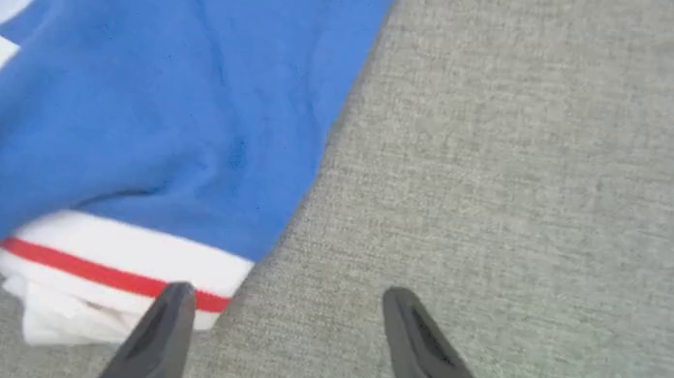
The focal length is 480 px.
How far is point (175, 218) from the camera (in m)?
0.114
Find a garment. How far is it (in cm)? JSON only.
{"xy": [27, 87], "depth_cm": 10.9}
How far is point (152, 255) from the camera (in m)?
0.113
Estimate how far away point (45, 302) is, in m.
0.116
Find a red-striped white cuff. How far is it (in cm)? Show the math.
Position in the image: (88, 266)
Edge pixels: (6, 280), (249, 269)
Size in pixels = sqrt((249 - 6)^2 + (280 - 269)^2) = 243 px
Physical size ≈ 6.2 cm
Depth = focal length * physical size / size in pixels = 480 * 6.2 / 243 = 12.2 cm
